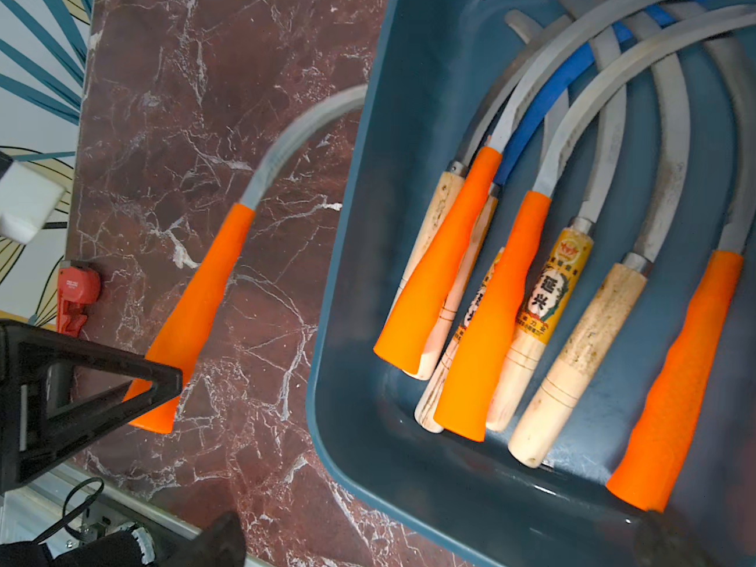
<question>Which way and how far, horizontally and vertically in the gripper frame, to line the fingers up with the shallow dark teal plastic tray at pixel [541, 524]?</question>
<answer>Right by 6.2 centimeters, down by 12.6 centimeters</answer>
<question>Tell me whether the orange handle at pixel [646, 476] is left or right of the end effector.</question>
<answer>Right</answer>
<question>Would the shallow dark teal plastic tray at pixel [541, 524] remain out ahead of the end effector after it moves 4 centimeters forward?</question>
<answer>Yes</answer>
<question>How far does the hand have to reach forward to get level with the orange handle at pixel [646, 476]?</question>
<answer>Around 9.8 centimeters</answer>
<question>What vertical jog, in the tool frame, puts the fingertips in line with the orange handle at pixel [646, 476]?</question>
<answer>Down by 9.2 centimeters</answer>
